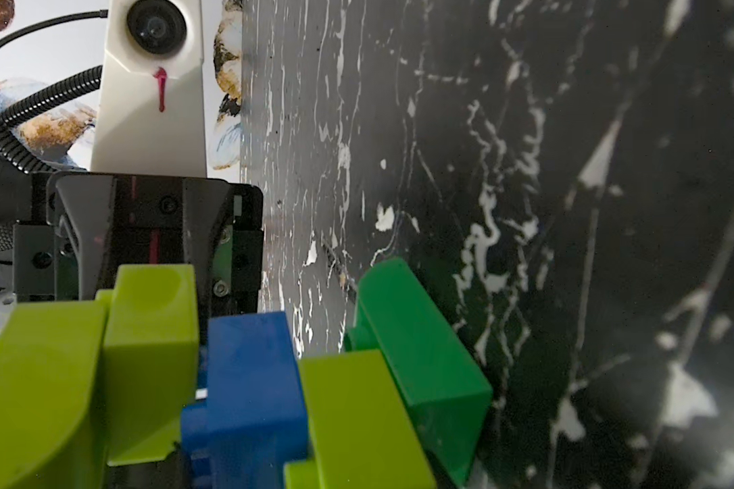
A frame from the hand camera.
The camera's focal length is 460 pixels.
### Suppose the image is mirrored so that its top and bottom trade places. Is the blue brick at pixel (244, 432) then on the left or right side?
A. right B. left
B. left

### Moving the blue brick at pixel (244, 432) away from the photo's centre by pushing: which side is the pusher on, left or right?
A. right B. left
A. right

